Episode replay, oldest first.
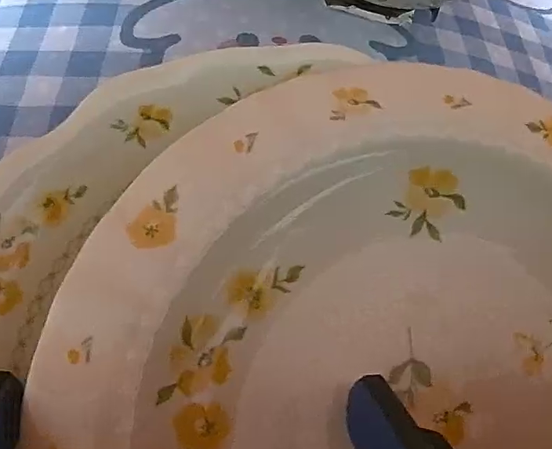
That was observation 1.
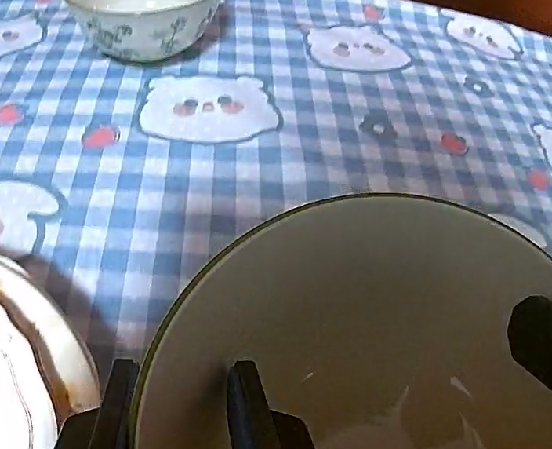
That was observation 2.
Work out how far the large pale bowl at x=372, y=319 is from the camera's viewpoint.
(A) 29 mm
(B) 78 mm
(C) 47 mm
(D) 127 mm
(D)
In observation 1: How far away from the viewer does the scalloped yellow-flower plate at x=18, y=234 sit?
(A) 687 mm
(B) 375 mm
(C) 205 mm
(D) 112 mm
(D)
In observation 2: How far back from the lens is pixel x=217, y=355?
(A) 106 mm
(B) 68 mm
(A)
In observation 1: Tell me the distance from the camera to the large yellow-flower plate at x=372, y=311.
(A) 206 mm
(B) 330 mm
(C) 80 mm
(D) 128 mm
(D)
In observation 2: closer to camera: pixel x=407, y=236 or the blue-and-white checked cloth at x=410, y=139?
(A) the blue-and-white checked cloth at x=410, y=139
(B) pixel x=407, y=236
(B)
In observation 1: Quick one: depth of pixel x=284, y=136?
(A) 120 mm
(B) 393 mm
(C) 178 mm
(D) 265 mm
(A)
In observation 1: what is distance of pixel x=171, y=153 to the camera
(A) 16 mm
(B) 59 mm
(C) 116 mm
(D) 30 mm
(C)
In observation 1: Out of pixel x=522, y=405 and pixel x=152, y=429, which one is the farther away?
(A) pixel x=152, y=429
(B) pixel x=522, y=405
(B)
